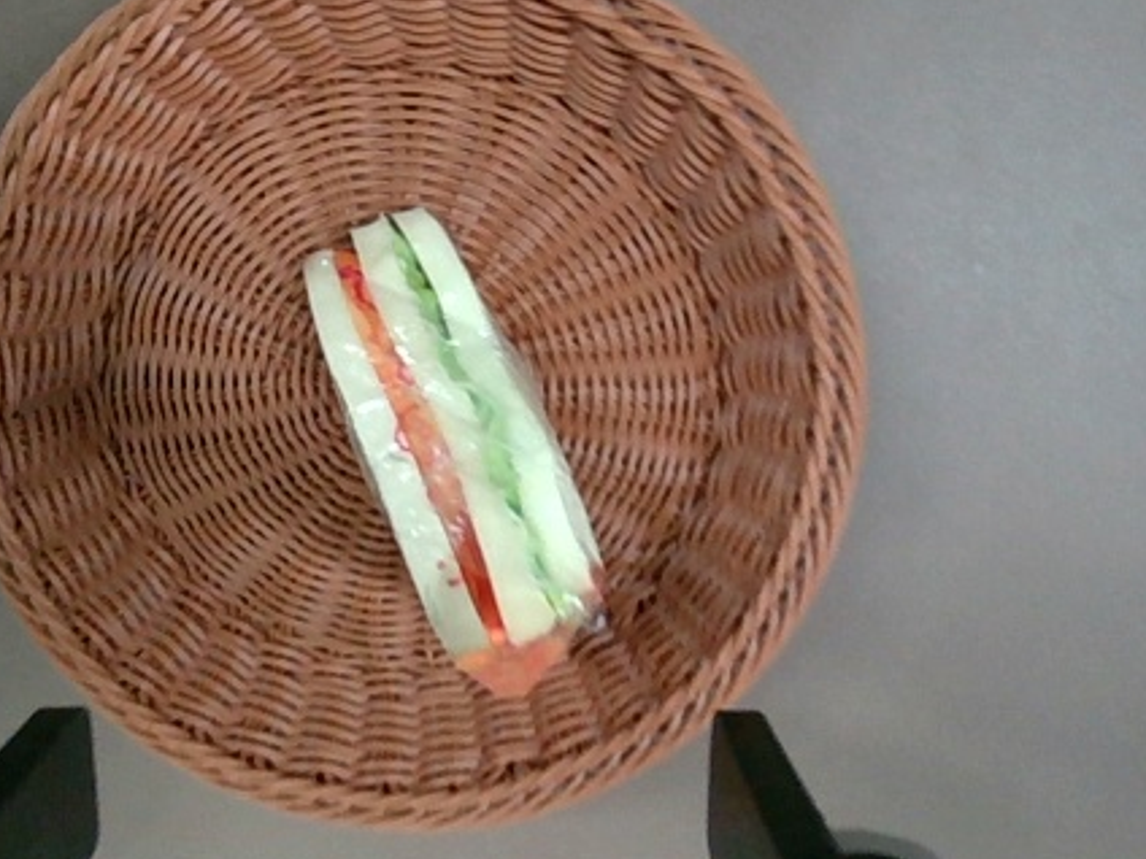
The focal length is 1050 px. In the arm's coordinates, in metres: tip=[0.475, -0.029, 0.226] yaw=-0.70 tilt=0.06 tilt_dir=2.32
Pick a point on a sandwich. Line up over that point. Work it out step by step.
Sandwich: pixel (450, 447)
Where the gripper would land: (465, 519)
Error right in the image ≈ -0.005 m
Error up in the image ≈ 0.017 m
Image right, in the arm's axes = (cos(yaw), sin(yaw)) = (cos(-0.70), sin(-0.70)) = (0.765, -0.644)
Image up, in the arm's axes = (-sin(yaw), cos(yaw)) = (0.644, 0.765)
Move = error right × image right + error up × image up = -0.005 × (0.765, -0.644) + 0.017 × (0.644, 0.765) = (0.007, 0.016) m
New position = tip + move = (0.475, -0.029) + (0.007, 0.016) = (0.482, -0.013) m
Length of the move = √(0.007² + 0.016²) = 0.017 m
Already lined up (within 0.02 m)? 0.017 < 0.02, so yes
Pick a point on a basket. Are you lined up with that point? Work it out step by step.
Basket: pixel (104, 433)
Where the gripper would land: (465, 519)
Error right in the image ≈ -0.137 m
Error up in the image ≈ 0.005 m
Image right, in the arm's axes = (cos(yaw), sin(yaw)) = (cos(-0.70), sin(-0.70)) = (0.765, -0.644)
Image up, in the arm's axes = (-sin(yaw), cos(yaw)) = (0.644, 0.765)
Move = error right × image right + error up × image up = -0.137 × (0.765, -0.644) + 0.005 × (0.644, 0.765) = (-0.102, 0.092) m
New position = tip + move = (0.475, -0.029) + (-0.102, 0.092) = (0.373, 0.063) m
Length of the move = √((-0.102)² + 0.092²) = 0.137 m
Lined up (within 0.02 m)? 0.137 ≥ 0.02, so no
